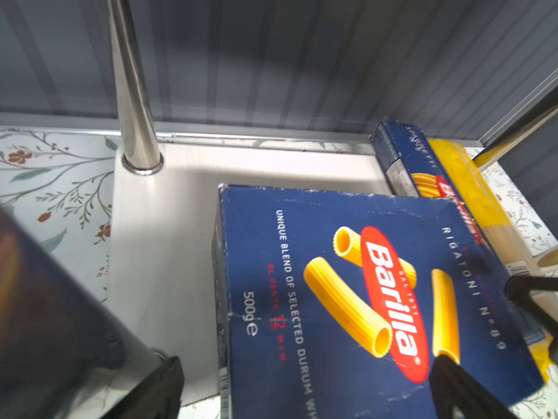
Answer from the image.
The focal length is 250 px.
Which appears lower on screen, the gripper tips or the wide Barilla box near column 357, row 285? The gripper tips
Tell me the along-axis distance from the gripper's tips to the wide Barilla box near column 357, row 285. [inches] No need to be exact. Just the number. 2
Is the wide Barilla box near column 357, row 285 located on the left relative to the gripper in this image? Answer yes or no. No
